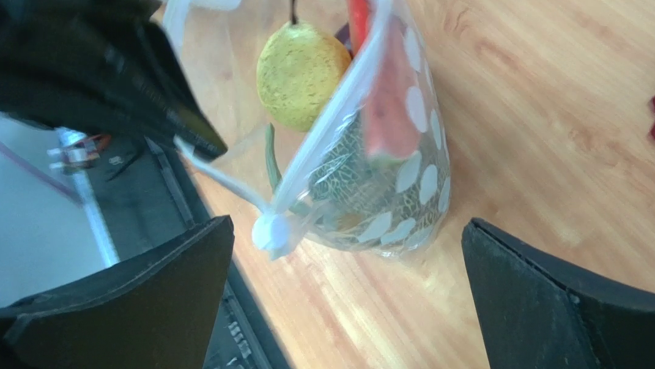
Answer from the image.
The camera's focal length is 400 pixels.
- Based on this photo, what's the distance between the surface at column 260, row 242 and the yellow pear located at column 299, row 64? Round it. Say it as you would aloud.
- Five inches.
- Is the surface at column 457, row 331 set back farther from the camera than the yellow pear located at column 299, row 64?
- Yes.
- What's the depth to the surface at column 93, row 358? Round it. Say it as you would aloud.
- Three inches.
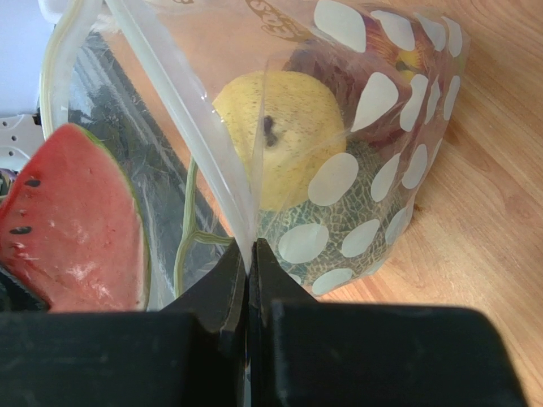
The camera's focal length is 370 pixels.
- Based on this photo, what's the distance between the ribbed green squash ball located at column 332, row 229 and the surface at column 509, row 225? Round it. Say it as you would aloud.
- Six inches.
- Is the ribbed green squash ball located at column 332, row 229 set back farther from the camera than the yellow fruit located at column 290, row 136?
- Yes.
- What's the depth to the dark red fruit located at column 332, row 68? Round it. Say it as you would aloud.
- Seven inches.
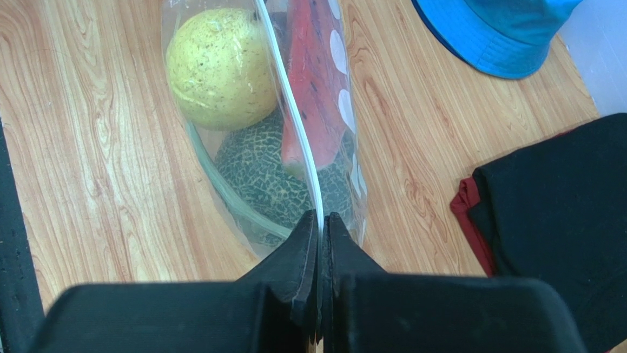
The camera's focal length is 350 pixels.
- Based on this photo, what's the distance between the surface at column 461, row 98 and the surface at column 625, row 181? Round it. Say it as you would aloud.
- Nine inches.
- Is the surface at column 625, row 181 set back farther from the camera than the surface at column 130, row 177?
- Yes.
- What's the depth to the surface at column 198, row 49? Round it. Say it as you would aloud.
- Eight inches.
